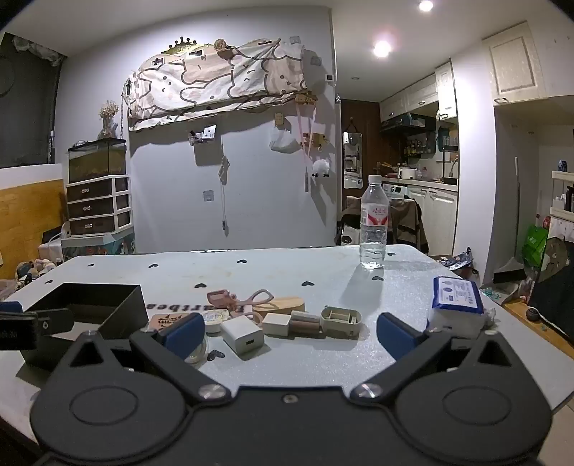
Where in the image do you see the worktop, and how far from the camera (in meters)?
(287, 272), 0.635 meters

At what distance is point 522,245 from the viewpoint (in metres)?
1.334

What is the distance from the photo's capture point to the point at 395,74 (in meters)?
2.101

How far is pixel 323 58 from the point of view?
115.7cm

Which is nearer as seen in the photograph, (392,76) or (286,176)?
(286,176)

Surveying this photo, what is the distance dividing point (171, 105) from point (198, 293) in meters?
1.120

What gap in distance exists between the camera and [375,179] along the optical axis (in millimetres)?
611

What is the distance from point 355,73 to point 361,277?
250.3 cm

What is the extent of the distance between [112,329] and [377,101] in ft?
12.365

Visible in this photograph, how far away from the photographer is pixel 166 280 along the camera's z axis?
59.3 centimetres

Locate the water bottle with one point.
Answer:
[374, 224]

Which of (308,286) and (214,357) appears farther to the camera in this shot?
(308,286)

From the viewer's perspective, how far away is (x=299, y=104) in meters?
1.209

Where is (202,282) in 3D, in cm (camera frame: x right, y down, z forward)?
(-20.7, 7.8, 58.9)

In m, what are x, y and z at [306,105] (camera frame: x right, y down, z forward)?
(0.068, -0.725, 1.216)

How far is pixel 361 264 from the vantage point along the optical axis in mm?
674

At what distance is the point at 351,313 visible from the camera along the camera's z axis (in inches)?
16.24

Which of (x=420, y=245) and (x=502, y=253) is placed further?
(x=502, y=253)

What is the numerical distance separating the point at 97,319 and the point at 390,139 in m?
3.785
